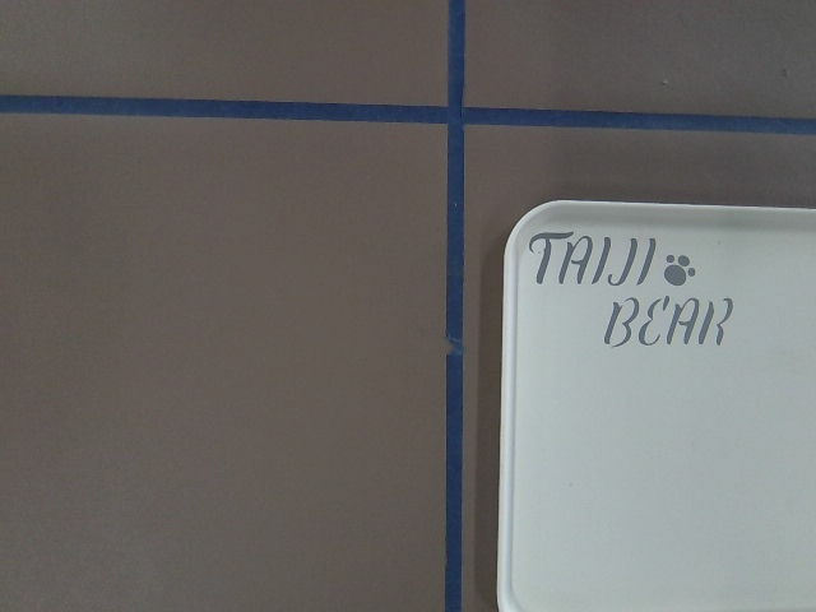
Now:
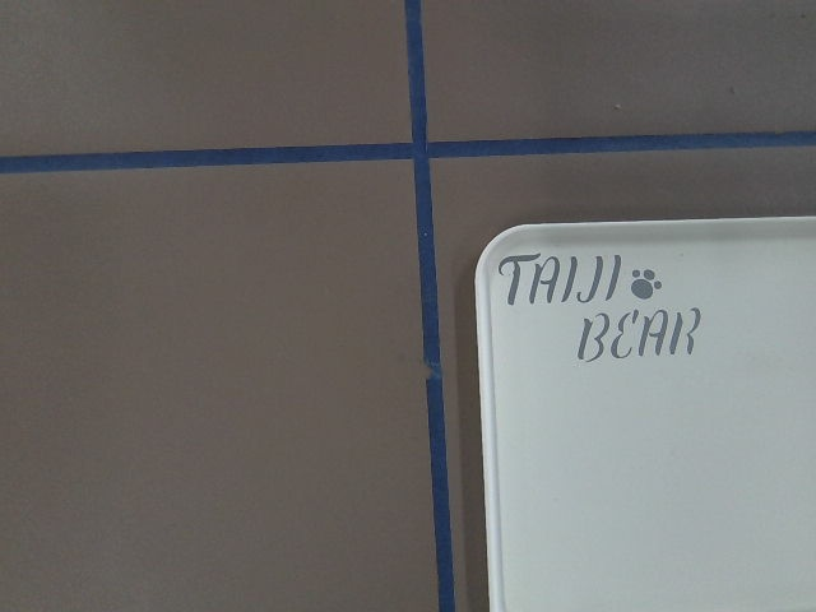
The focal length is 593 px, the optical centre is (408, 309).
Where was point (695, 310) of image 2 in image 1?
[728, 300]
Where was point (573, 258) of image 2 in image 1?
[606, 238]
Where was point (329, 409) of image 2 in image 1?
[345, 380]
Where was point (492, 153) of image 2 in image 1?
[531, 123]
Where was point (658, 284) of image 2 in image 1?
[692, 272]
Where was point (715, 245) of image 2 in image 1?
[754, 234]
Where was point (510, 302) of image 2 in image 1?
[539, 281]
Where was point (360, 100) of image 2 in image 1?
[395, 57]
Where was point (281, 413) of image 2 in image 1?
[295, 381]
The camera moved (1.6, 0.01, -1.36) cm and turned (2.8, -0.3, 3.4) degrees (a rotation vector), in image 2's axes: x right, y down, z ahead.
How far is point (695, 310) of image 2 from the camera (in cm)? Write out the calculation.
Same point in image 1: (728, 300)
Lens distortion: small
With the camera's turn undone = (728, 300) rotated by (-2.8, 0.3, -3.4) degrees = (732, 310)
Parallax in x = 732 − 695 = 37 px
Pixels from centre = 732 − 408 = 324 px
Depth = (focal length × move right − pixels from centre × move ahead) ÷ parallax = (593 × 1.6 − 324 × (-1.36)) ÷ 37 = (948.8 − (-440.64)) ÷ 37 = 1389.44 ÷ 37 = 37.6 cm
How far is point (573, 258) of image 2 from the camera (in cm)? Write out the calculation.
Same point in image 1: (606, 238)
Lens distortion: small
With the camera's turn undone = (606, 238) rotated by (-2.8, 0.3, -3.4) degrees = (605, 255)
Parallax in x = 605 − 573 = 32 px
Pixels from centre = 605 − 408 = 197 px
Depth = (focal length × move right − pixels from centre × move ahead) ÷ parallax = (593 × 1.6 − 197 × (-1.36)) ÷ 32 = (948.8 − (-267.92)) ÷ 32 = 1216.72 ÷ 32 = 38.0 cm
